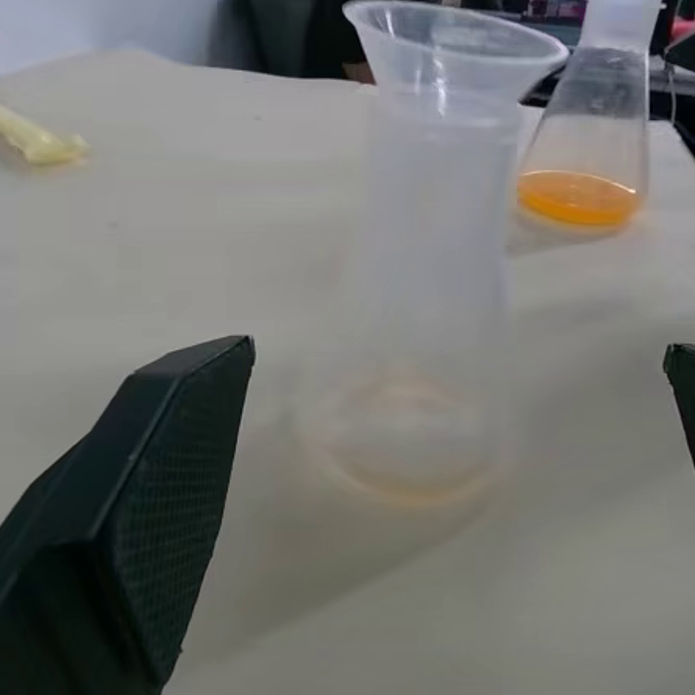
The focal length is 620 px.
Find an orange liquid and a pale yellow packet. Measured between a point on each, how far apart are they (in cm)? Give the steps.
Orange liquid: at (561, 196), depth ≈ 41.7 cm
Pale yellow packet: at (44, 149), depth ≈ 43.7 cm
Offset across the image ≈ 36.7 cm
Depth offset = 43.7 − 41.7 = 2.0 cm
Distance = √(offset across the image² + depth offset²) = √(36.7² + 2.0²) = 36.8 cm
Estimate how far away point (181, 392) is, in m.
0.072
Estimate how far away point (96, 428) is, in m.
0.067
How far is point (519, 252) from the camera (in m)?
0.372
